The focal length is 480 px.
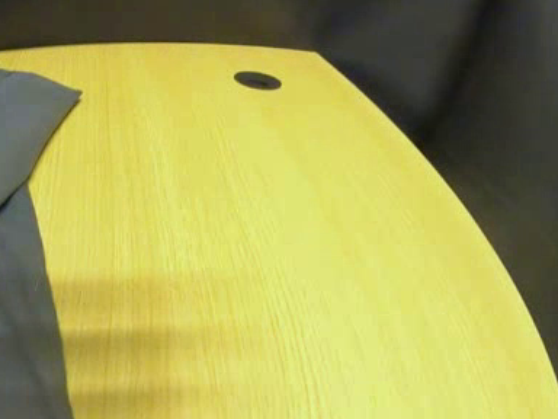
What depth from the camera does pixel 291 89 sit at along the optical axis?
0.538 metres

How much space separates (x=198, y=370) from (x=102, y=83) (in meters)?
0.381

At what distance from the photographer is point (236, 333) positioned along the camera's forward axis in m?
0.243

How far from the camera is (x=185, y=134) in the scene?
40.0 centimetres

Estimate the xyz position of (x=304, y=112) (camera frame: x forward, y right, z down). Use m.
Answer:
(0.488, 0.035, -0.112)

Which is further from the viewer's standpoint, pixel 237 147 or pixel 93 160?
pixel 237 147

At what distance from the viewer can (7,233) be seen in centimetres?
25.0

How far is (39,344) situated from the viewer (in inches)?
7.77

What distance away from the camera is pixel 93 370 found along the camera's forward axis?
7.91 inches

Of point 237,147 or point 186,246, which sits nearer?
point 186,246

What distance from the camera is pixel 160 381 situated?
207mm

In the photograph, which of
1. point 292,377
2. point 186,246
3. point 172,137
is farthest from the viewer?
point 172,137

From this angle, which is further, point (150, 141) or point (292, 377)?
point (150, 141)

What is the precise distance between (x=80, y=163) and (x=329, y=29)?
0.491 m

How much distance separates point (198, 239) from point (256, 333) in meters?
0.083

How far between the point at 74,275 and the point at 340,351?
16.2cm

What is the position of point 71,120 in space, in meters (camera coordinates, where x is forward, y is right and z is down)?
(0.393, -0.181, -0.098)

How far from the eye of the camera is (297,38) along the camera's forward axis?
2.198 ft

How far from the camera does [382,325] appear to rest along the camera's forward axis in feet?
0.904

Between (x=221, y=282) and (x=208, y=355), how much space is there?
5.5 centimetres

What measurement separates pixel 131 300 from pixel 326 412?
0.127 meters

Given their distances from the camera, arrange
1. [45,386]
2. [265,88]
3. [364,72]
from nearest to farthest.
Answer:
[45,386] < [265,88] < [364,72]

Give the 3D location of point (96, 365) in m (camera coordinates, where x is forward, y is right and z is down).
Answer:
(0.203, -0.086, 0.087)
